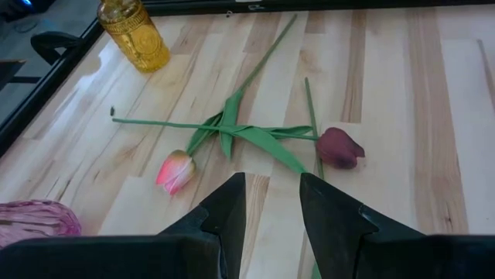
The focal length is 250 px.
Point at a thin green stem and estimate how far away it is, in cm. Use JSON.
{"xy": [306, 80], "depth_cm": 33.0}
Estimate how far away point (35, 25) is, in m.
2.582
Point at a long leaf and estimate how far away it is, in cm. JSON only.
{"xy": [258, 136], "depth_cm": 28.2}
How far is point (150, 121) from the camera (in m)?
0.350
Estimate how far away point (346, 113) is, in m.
0.293
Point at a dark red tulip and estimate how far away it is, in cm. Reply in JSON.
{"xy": [339, 150], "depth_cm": 24.3}
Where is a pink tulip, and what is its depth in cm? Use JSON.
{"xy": [178, 170], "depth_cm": 26.5}
